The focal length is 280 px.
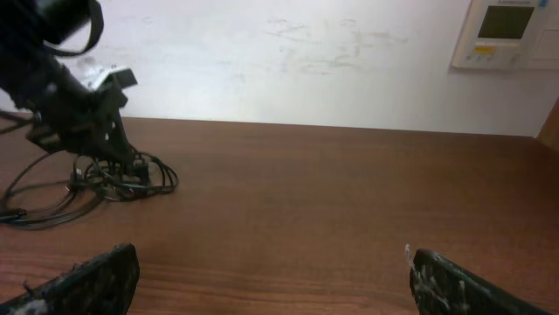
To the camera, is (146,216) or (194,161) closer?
(146,216)

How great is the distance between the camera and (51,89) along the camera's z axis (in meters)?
0.237

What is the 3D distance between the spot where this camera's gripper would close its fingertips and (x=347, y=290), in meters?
0.214

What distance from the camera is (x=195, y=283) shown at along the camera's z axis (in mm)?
275

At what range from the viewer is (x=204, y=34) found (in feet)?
1.791

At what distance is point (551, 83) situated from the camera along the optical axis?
56.8cm

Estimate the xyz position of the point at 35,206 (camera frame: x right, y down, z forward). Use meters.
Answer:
(-0.312, 0.064, 0.362)

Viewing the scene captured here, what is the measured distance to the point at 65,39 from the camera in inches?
8.98

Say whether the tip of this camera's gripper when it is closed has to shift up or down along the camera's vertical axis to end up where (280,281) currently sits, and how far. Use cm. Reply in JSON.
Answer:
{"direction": "down", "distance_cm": 8.9}

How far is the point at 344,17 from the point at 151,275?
0.513 metres

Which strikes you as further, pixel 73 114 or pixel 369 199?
pixel 369 199

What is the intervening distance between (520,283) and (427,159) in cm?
25.9

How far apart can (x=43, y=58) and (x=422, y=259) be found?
11.51 inches

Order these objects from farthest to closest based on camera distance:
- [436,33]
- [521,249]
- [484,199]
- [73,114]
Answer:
[436,33] → [484,199] → [521,249] → [73,114]

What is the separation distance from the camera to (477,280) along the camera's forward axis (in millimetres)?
71

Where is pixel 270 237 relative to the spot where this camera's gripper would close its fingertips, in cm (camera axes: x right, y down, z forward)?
(-0.8, 5.9, 23.6)

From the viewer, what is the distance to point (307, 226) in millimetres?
350

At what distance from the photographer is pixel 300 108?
61.2cm

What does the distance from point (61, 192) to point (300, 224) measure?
1.091ft

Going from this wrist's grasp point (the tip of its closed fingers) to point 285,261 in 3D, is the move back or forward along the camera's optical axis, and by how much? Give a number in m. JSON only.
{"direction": "forward", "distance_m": 0.208}

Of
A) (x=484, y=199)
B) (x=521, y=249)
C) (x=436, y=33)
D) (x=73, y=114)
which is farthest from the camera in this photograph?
(x=436, y=33)

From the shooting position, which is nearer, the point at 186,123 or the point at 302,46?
the point at 302,46

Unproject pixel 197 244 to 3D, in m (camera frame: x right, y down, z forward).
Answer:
(-0.089, 0.098, 0.318)

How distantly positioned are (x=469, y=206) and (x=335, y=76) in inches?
13.02

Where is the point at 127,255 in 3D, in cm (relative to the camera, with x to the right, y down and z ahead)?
(-4.5, 3.0, 8.5)

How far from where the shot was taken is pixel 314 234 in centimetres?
33.8

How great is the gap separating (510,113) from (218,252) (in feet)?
2.180
